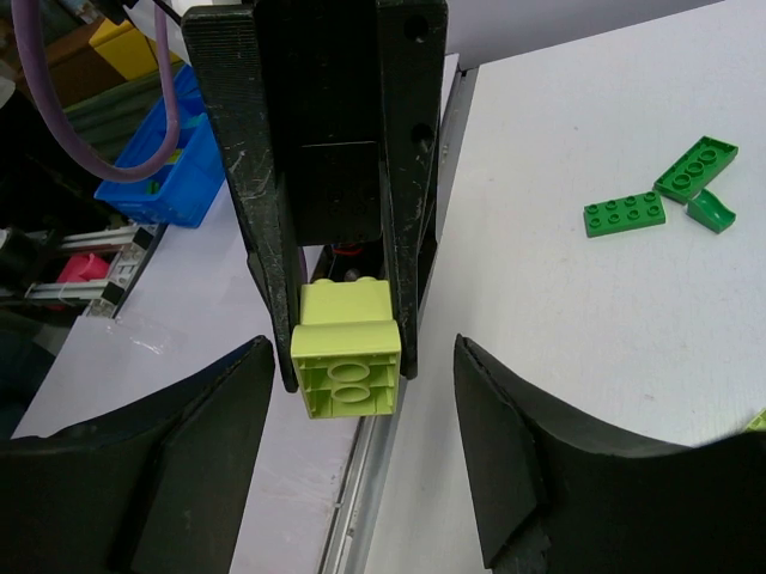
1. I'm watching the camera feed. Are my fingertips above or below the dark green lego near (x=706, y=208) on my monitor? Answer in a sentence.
In the 2D image, the fingertips are below the dark green lego near (x=706, y=208).
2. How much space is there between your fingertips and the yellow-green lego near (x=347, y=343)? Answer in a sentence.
The straight-line distance between the gripper tips and the yellow-green lego near (x=347, y=343) is 0.010 m.
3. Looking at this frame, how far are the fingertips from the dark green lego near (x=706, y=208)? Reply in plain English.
Distance from the fingertips to the dark green lego near (x=706, y=208): 0.374 m.
